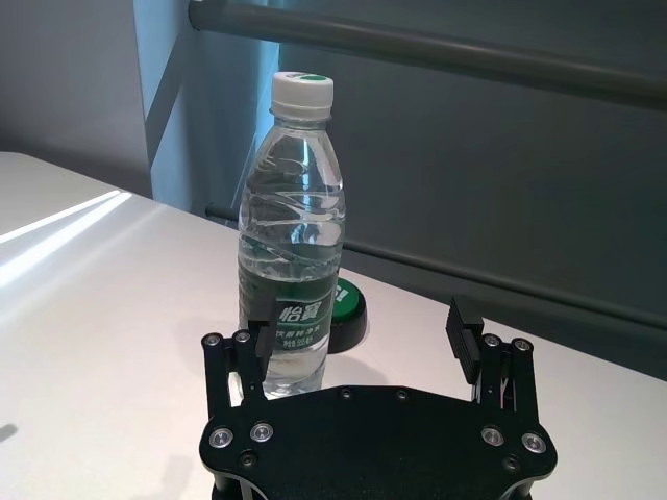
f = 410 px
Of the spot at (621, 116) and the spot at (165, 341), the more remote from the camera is the spot at (621, 116).
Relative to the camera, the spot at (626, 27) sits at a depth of 65.5 cm.
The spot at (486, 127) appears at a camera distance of 76.9 cm.
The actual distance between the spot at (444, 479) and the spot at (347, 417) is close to 2.7 cm.
